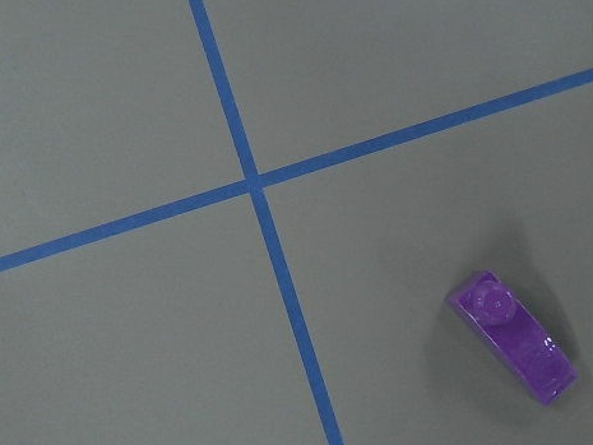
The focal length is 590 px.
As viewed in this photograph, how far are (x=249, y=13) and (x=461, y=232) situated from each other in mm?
224

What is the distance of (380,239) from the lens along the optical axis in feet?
1.38

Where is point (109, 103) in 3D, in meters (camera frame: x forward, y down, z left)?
(0.442, -0.086, 0.136)

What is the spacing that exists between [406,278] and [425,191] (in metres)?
0.06

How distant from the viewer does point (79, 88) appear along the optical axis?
1.458 ft

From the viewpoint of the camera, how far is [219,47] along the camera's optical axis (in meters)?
0.44

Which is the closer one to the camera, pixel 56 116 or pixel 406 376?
pixel 406 376

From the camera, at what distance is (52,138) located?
0.44m

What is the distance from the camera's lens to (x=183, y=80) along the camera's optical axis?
44.0 centimetres

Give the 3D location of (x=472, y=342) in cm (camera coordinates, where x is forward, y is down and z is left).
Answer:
(40.8, 8.4, -12.3)

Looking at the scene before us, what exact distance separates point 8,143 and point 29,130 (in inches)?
0.70

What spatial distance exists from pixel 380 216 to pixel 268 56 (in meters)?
0.14

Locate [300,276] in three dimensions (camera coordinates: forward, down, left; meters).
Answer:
(0.420, 0.038, -0.003)

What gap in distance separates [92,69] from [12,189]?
0.10 metres

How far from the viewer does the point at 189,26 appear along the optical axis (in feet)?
1.46

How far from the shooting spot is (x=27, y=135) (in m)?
0.44

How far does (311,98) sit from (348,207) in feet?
0.28

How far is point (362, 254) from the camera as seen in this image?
0.42 meters

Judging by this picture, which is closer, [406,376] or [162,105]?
[406,376]

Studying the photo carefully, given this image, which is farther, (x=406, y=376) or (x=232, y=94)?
(x=232, y=94)

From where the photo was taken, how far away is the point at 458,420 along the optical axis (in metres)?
0.40
